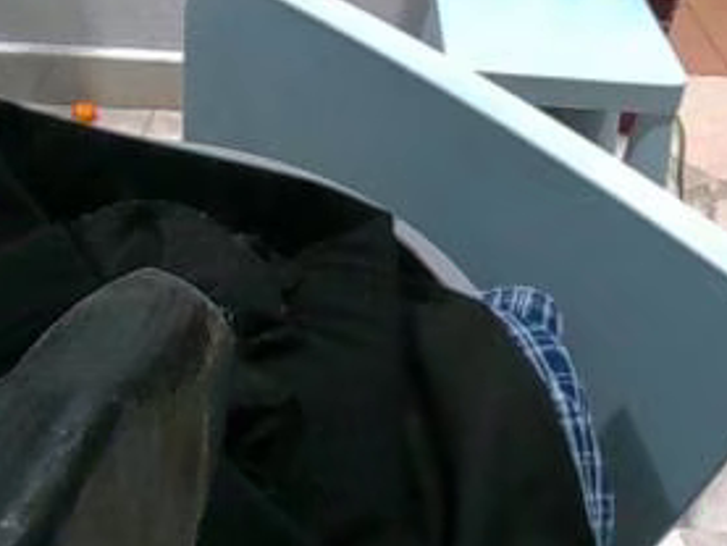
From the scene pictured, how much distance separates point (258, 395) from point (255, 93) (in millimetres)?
259

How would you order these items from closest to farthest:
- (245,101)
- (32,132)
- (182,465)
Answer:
(182,465), (32,132), (245,101)

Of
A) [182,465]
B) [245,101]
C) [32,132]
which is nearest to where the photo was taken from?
[182,465]

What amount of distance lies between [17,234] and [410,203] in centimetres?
17.2

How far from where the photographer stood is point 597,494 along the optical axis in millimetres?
391

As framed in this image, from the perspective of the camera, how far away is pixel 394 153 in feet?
1.652

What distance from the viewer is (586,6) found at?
135.4cm

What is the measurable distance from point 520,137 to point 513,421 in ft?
0.438

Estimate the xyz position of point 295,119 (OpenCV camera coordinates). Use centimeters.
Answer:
(-3.4, -7.7, 55.3)

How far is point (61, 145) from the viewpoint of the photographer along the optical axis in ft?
1.556

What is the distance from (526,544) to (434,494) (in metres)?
0.035

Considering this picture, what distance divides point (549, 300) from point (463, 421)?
99 mm

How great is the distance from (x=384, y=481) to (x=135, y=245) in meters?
0.126

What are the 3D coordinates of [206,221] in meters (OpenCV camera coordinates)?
(-0.057, -0.019, 0.408)

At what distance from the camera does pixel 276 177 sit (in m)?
0.474

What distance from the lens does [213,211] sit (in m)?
0.476

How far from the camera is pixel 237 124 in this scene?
59.7 centimetres

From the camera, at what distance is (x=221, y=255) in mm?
397

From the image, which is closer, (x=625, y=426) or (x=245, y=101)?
(x=625, y=426)

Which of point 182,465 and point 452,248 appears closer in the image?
point 182,465

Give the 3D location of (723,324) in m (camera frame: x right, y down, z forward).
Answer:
(0.143, 0.021, 0.412)

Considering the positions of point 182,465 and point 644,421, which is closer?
point 182,465

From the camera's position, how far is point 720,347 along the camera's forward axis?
417 millimetres
